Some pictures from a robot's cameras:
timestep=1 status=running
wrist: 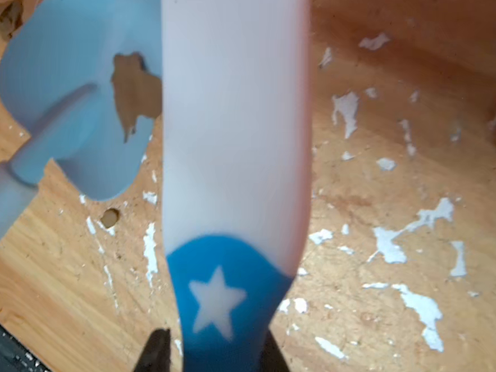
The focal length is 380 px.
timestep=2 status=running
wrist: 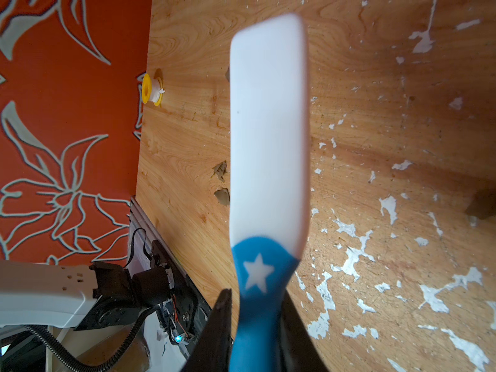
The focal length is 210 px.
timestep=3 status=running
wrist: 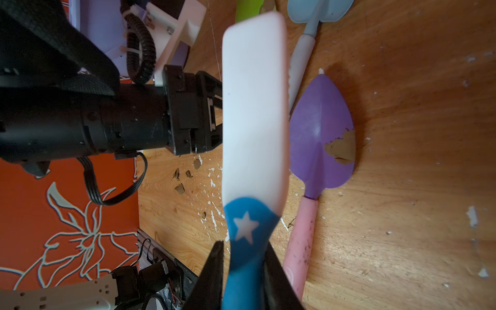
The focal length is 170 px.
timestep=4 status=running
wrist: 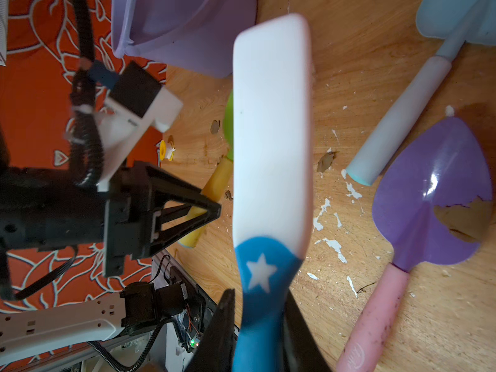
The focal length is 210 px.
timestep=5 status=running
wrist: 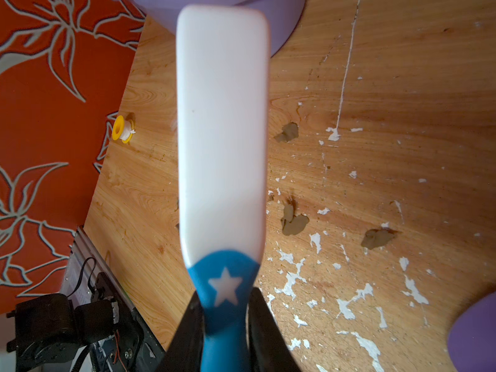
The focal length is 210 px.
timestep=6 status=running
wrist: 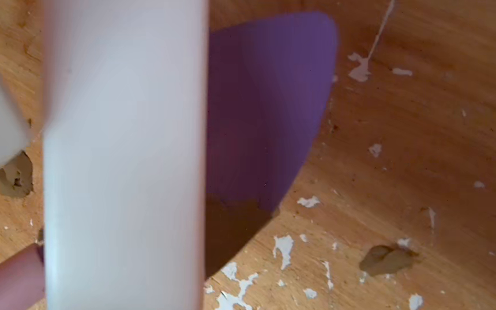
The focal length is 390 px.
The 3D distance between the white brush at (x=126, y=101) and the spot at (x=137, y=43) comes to 0.9 centimeters.
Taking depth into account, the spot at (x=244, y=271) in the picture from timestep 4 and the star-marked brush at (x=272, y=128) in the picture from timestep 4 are 4.7 centimeters apart.
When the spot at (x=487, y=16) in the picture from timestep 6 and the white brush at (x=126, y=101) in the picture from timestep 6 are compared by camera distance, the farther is the spot at (x=487, y=16) in the picture from timestep 6.
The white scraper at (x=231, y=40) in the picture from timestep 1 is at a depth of 6.9 centimeters.
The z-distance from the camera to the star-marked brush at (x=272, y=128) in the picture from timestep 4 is 7.1 centimeters.
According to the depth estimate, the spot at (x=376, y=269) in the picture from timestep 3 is 15.0 centimeters from the camera.
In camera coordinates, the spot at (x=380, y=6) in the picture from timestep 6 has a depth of 26.6 centimeters.
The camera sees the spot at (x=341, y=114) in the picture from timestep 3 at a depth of 15.6 centimeters.
